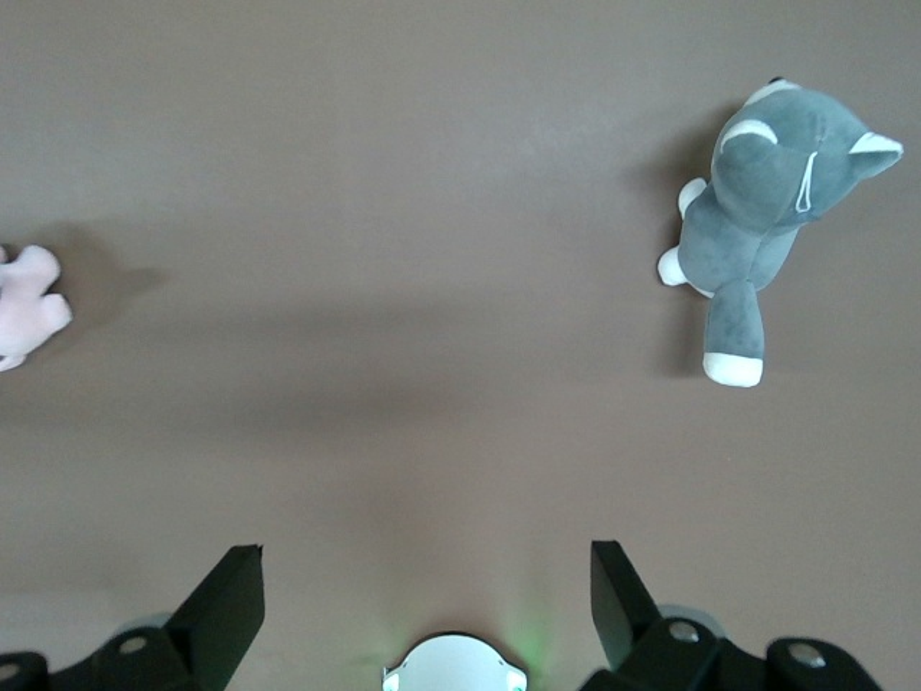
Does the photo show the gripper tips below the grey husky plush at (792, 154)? Yes.
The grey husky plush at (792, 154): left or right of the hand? Right, no doubt.
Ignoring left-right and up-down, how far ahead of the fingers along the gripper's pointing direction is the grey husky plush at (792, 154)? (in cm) The grey husky plush at (792, 154): 28.8 centimetres.
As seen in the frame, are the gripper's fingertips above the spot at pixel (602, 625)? Yes.
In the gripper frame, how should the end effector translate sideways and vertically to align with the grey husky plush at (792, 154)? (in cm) You'd move 27.1 centimetres to the right and 17.9 centimetres up.
